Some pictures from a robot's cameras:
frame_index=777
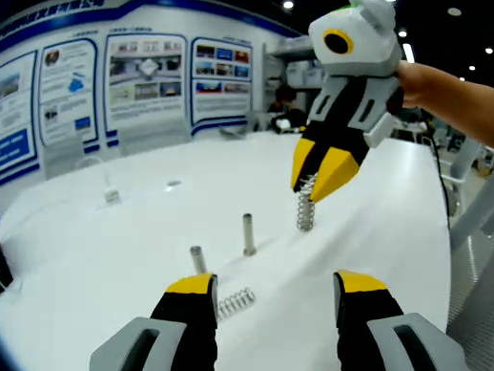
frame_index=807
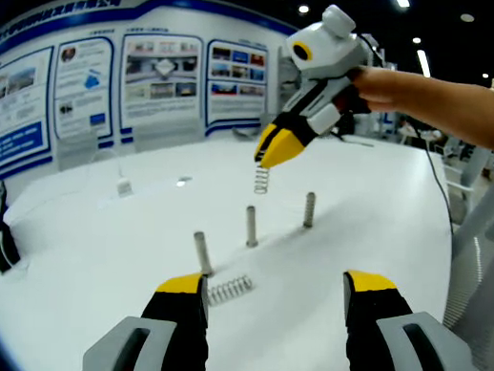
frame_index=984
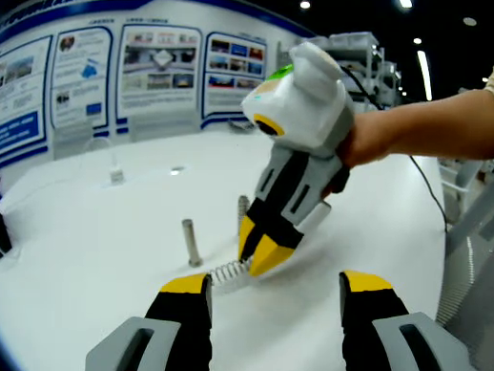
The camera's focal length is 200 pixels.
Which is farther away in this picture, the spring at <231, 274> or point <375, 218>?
point <375, 218>
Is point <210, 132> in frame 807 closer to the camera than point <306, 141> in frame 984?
no
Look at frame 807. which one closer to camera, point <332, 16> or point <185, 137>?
point <332, 16>
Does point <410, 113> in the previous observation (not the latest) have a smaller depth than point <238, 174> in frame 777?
yes
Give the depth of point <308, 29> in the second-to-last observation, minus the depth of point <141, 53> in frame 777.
-1392 millimetres
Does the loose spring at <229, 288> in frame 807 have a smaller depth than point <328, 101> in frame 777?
no
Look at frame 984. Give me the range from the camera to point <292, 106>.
126 millimetres
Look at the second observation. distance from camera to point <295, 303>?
176 millimetres
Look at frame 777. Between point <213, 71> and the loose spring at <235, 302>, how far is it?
2517 millimetres
